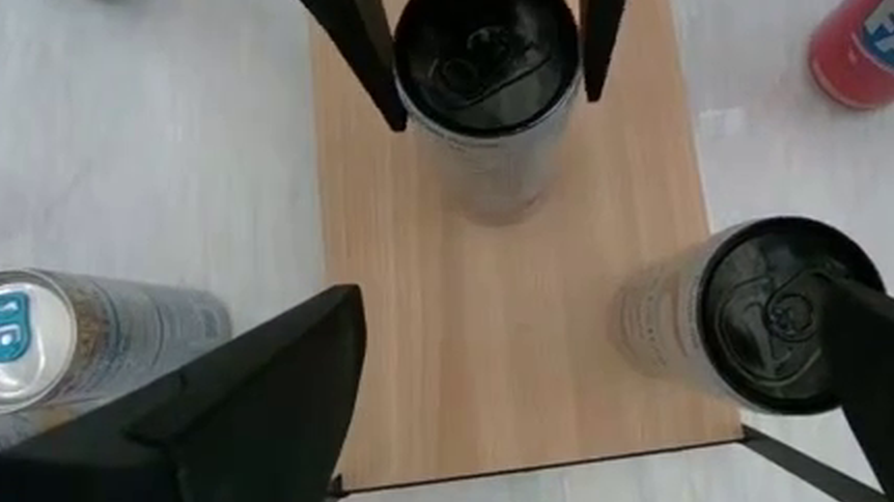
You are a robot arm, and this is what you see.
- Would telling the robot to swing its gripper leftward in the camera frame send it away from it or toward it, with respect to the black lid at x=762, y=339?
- away from it
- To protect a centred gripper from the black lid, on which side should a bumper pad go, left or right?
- right
